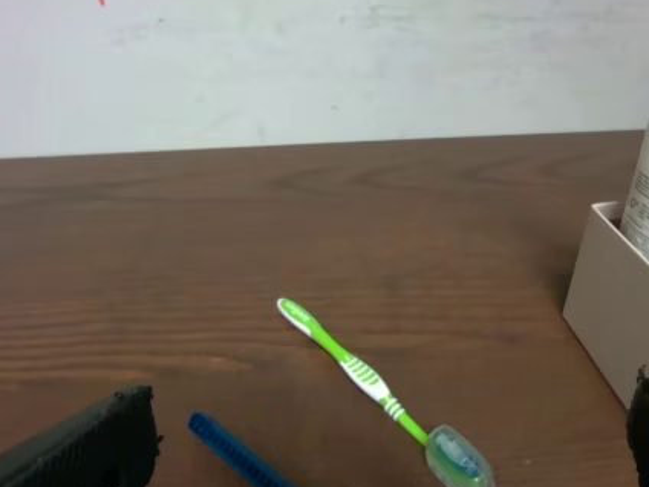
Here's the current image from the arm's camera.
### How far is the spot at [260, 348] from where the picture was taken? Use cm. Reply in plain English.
In camera coordinates, the spot at [260, 348] has a depth of 33.5 centimetres.

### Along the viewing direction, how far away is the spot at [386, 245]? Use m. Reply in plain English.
The spot at [386, 245] appears at a camera distance of 0.422 metres.

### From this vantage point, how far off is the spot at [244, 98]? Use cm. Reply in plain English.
The spot at [244, 98] sits 57.4 centimetres from the camera.

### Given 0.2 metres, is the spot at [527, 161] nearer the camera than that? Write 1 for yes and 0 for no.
0

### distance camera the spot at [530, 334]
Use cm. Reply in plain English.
Relative to the camera, the spot at [530, 334] sits at a depth of 32.5 centimetres.

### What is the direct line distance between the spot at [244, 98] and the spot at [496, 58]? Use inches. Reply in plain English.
The vector from the spot at [244, 98] to the spot at [496, 58] has a length of 11.5 inches.

